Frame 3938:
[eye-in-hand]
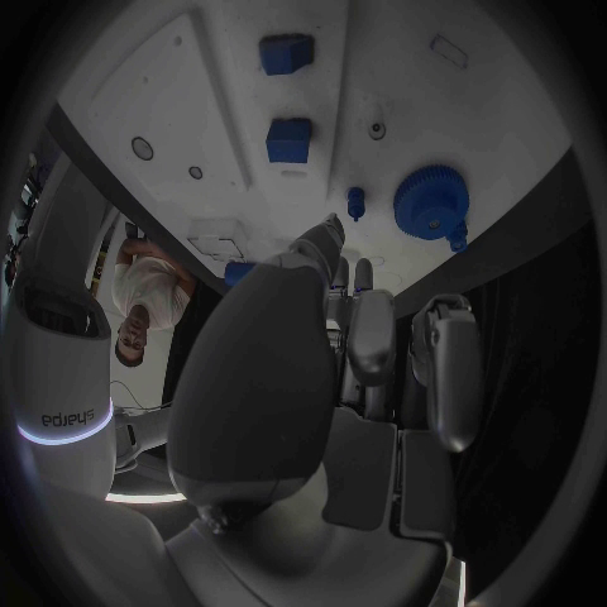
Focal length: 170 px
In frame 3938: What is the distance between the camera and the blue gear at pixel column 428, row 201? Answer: 9.3 centimeters
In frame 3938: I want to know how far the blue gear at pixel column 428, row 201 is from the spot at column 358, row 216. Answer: 5.4 centimeters
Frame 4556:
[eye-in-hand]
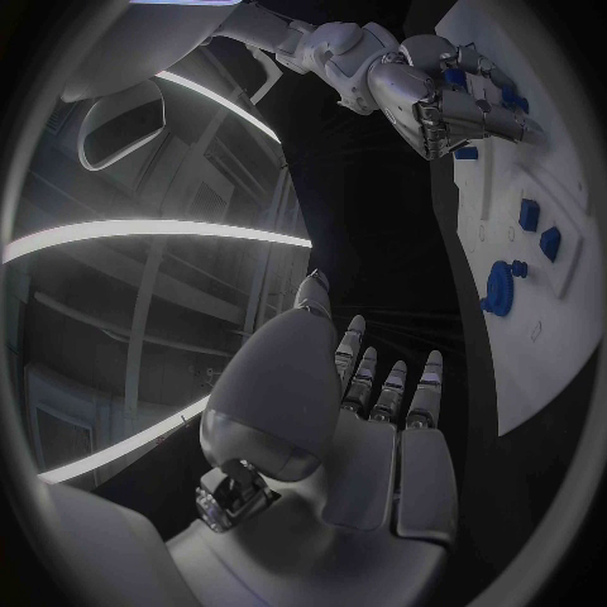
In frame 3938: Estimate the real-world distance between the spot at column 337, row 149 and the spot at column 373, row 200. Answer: 5.0 centimeters
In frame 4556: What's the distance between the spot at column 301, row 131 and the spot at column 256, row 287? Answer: 195.2 centimeters
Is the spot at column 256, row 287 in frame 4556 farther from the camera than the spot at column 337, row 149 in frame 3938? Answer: Yes
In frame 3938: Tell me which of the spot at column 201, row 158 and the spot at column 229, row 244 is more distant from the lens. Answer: The spot at column 229, row 244
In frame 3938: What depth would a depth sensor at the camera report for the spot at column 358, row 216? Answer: 12.3 centimeters
